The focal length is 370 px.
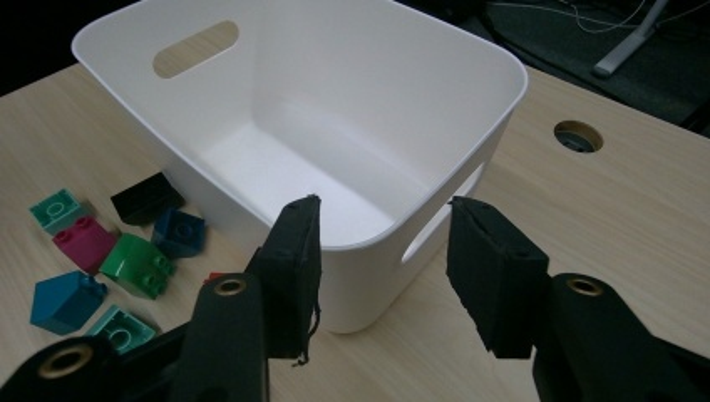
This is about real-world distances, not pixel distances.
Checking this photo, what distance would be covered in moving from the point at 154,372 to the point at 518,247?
0.07 metres

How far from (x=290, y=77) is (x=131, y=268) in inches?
9.18

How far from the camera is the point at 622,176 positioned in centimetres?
35.5

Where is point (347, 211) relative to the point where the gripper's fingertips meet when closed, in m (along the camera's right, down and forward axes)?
(-0.015, 0.003, 0.215)

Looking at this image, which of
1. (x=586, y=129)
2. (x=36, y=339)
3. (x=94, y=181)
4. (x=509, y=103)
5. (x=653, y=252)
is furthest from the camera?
(x=586, y=129)

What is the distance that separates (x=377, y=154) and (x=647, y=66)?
1.74 meters

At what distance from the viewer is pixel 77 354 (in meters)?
0.06

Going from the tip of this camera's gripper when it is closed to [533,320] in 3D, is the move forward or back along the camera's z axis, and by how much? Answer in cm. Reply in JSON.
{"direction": "back", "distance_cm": 3.9}

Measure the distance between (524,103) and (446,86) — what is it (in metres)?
0.20

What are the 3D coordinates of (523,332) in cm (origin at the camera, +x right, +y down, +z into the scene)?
(3.5, 2.7, 7.4)

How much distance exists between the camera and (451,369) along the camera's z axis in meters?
0.25

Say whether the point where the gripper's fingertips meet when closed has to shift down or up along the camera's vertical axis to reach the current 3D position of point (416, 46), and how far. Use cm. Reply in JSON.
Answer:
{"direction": "up", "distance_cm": 12.0}

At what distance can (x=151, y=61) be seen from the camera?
285mm

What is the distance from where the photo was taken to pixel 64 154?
0.38m

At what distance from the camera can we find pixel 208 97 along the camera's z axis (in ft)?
1.12

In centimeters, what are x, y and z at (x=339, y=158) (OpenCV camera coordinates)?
(-1.5, -4.2, 36.3)

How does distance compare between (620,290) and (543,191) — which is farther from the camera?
(543,191)

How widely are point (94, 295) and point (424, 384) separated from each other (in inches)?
9.98

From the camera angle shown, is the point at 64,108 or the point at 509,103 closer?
the point at 509,103

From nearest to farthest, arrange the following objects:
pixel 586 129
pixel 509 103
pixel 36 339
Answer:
pixel 509 103 → pixel 36 339 → pixel 586 129

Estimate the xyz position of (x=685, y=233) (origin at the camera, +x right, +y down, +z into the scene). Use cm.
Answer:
(28.9, 2.9, 31.5)

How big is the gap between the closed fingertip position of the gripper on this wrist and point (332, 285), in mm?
77

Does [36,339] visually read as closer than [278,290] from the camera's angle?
No

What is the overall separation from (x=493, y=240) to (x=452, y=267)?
1.9cm

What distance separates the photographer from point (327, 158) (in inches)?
14.31

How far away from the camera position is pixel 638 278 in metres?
0.29

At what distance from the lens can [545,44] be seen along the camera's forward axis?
5.306 feet
